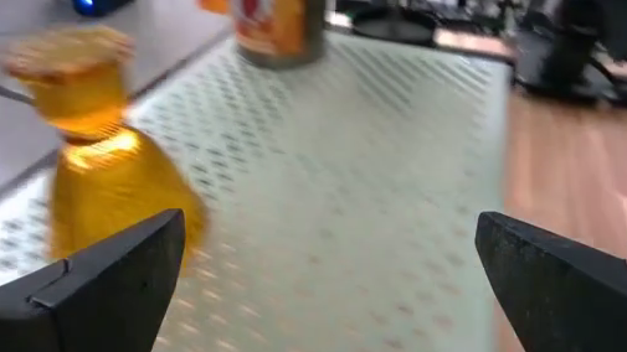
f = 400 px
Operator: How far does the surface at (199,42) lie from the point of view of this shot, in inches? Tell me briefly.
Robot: The distance between the lens and the surface at (199,42) is 105.3 in.
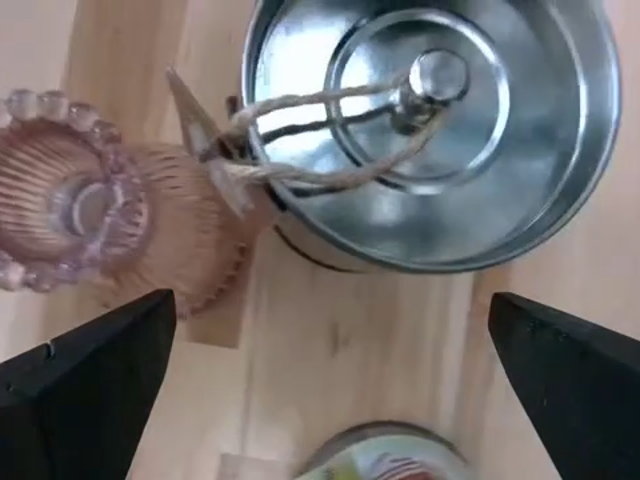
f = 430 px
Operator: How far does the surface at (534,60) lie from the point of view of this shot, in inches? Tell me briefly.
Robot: The distance between the lens and the surface at (534,60) is 3.7 in.
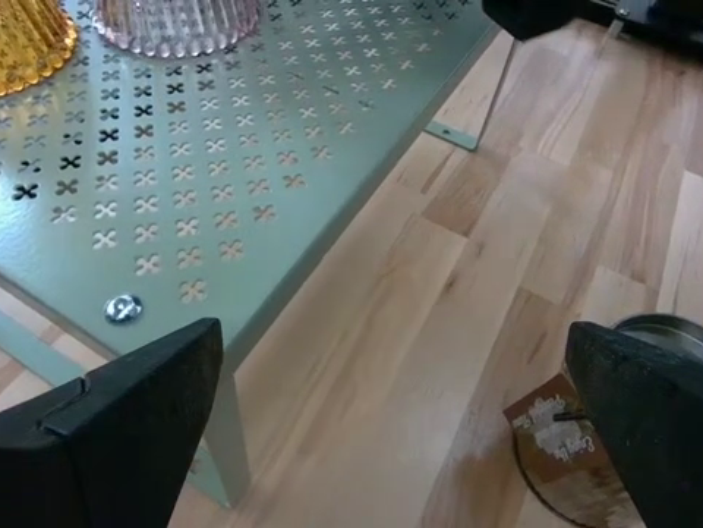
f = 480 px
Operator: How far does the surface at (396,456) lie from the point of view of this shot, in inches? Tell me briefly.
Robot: The distance between the lens and the surface at (396,456) is 9.8 in.
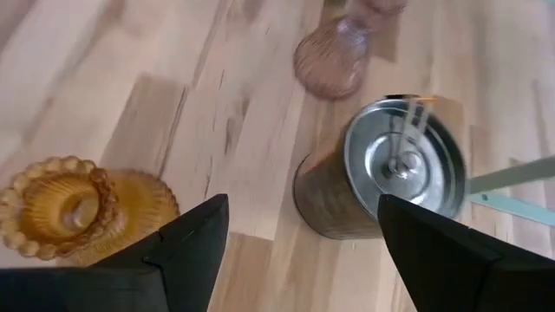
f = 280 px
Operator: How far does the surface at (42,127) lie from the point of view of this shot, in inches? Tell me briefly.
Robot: The distance between the lens and the surface at (42,127) is 7.4 in.
